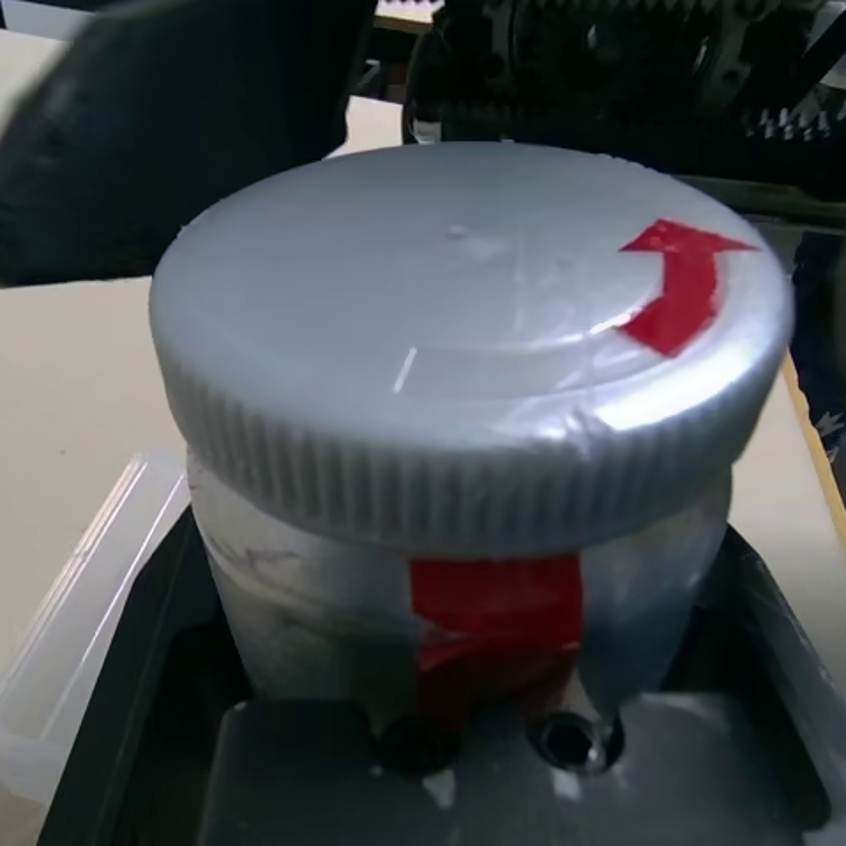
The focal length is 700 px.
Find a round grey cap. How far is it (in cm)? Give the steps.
Pixel: (461, 347)
Opposite edges: (158, 349), (783, 349)
Span in the image = 783 - 158 = 625 px
Physical span ≈ 5.6 cm
Depth = focal length * physical span / span in the image = 700 * 5.6 / 625 = 6.3 cm
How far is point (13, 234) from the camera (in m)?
0.08
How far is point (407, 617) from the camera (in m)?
0.06
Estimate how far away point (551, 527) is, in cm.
5.8
